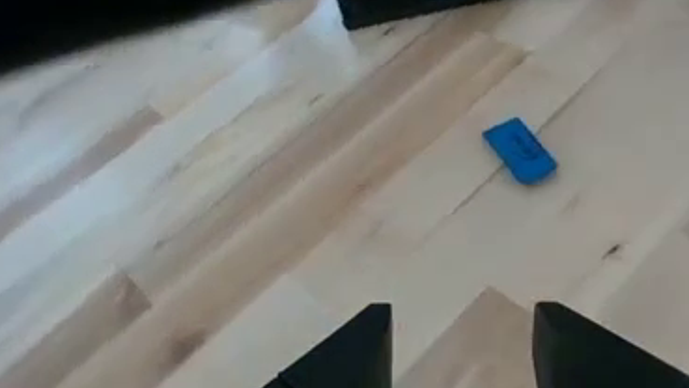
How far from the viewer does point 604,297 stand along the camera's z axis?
0.25 m

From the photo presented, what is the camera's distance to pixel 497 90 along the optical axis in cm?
35.7

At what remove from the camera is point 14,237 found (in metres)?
0.40

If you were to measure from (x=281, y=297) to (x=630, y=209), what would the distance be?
0.17 m

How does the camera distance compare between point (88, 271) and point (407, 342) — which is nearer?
point (407, 342)

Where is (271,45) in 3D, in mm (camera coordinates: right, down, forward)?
(-52, -108, 459)

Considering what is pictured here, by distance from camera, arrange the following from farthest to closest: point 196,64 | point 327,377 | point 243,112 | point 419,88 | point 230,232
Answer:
point 196,64 → point 243,112 → point 419,88 → point 230,232 → point 327,377

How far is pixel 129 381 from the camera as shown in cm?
29.6

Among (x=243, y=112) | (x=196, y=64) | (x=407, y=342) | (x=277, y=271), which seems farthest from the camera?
(x=196, y=64)

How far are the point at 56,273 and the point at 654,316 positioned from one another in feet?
1.05

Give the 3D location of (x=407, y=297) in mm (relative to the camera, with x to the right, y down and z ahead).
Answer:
(30, 49, 280)

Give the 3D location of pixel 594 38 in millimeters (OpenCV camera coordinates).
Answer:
(154, -96, 363)

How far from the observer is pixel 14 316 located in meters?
0.35

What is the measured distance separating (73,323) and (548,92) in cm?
29.0

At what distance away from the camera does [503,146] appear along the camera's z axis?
1.042 feet

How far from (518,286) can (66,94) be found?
39.0cm

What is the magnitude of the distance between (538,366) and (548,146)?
238mm

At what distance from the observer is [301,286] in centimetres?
30.3

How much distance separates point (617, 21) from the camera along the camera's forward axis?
367 millimetres

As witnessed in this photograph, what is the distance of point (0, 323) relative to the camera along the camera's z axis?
349 millimetres

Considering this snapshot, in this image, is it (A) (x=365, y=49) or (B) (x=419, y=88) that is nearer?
(B) (x=419, y=88)

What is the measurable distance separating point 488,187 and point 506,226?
0.03 metres
